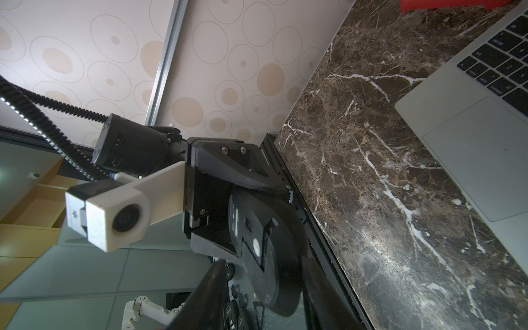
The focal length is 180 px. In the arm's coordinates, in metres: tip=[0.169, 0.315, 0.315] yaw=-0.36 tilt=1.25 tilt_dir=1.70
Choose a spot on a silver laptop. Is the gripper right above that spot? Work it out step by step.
Silver laptop: at (464, 111)
Spot straight below the gripper: (273, 269)
Gap right in the picture: about 0.095 m
Gap up in the picture: about 0.196 m
Picture right, in the arm's axes = (cos(yaw), sin(yaw)) = (cos(-0.36), sin(-0.36)) = (0.936, -0.352)
Picture up, in the arm's axes = (-sin(yaw), cos(yaw)) = (0.352, 0.936)
Move = gap right * picture right + gap up * picture up = 0.095 * (0.936, -0.352) + 0.196 * (0.352, 0.936) = (0.158, 0.150) m
Goal = tip + move = (0.169, 0.315) + (0.158, 0.150) = (0.327, 0.465) m
Distance to move = sqrt(0.158^2 + 0.150^2) = 0.218 m
Lined up (within 0.02 m)? 0.218 >= 0.02, so no
